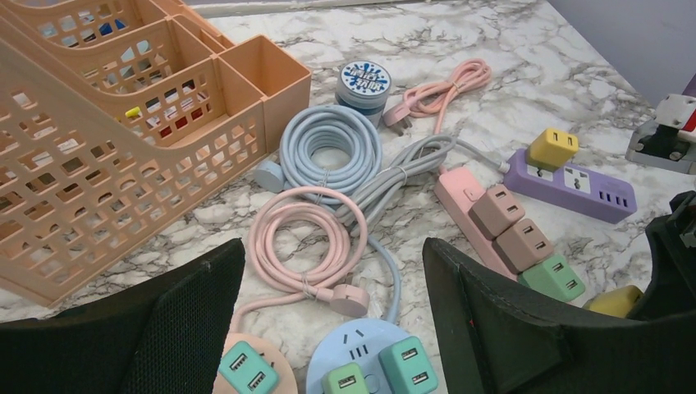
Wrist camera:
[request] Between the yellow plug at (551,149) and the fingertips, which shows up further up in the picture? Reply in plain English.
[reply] In the picture, the yellow plug at (551,149) appears further up.
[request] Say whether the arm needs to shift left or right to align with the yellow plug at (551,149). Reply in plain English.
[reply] To bring the tool in line with the yellow plug at (551,149), nudge it right.
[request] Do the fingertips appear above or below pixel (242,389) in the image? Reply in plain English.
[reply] In the image, the fingertips are above pixel (242,389).
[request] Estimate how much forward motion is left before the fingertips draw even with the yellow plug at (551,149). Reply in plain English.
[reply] Counting only the direction the gripper points, the yellow plug at (551,149) is ahead of the jaw tips by 9 inches.
